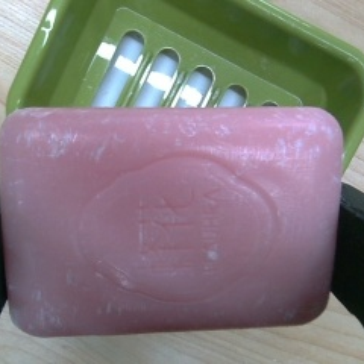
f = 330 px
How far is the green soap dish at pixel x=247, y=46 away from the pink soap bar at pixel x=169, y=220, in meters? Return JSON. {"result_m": 0.107}
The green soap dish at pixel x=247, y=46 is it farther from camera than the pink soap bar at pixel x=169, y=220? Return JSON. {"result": true}
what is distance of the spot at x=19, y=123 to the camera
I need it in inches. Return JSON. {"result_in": 2.4}
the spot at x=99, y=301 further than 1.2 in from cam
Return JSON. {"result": true}
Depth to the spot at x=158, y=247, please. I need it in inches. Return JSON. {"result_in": 2.7}
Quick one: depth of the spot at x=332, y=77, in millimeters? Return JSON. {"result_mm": 143}
